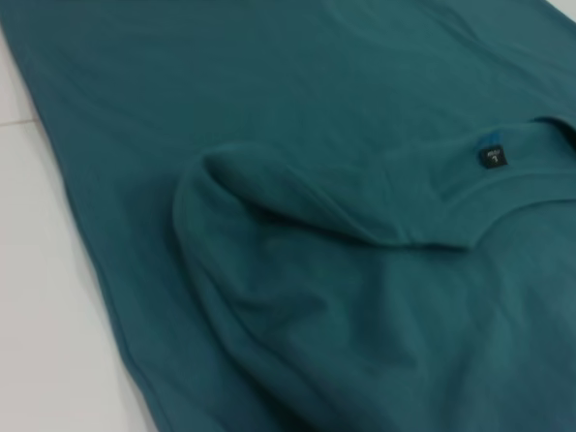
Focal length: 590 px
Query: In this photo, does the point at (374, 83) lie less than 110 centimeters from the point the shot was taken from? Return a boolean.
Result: true
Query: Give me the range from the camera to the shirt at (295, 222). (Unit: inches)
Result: 13.8
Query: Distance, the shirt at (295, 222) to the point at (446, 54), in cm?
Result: 28.9
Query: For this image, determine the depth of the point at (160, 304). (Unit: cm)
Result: 30.7
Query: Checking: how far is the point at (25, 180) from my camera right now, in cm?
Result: 34.1
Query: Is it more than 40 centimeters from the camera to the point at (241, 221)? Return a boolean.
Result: false
